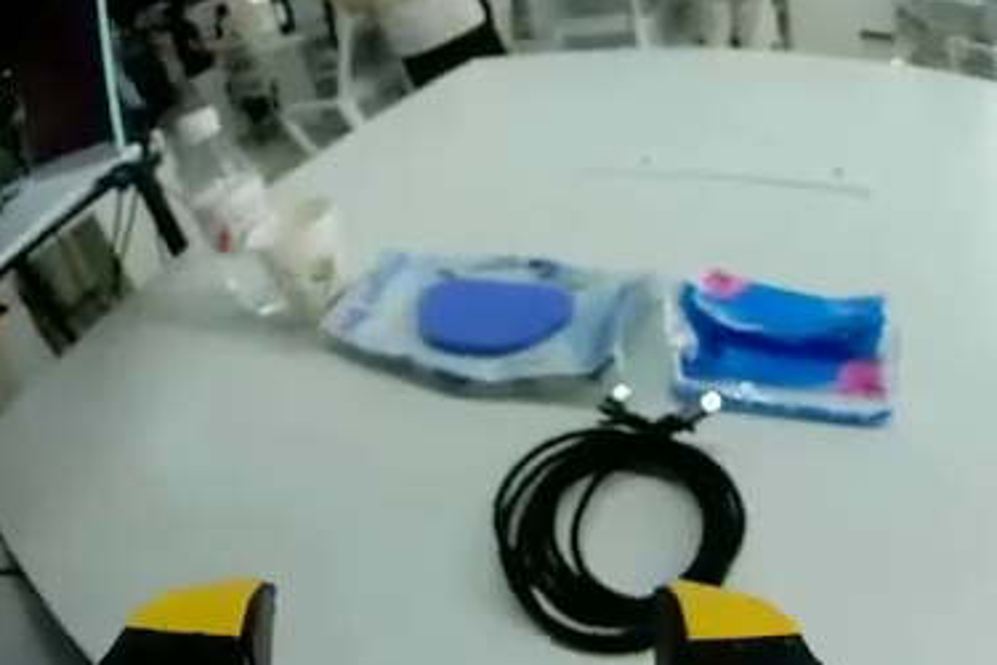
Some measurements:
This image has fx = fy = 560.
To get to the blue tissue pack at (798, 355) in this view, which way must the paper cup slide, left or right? right
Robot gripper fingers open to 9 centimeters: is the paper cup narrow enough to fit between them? yes
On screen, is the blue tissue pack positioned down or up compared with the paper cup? down
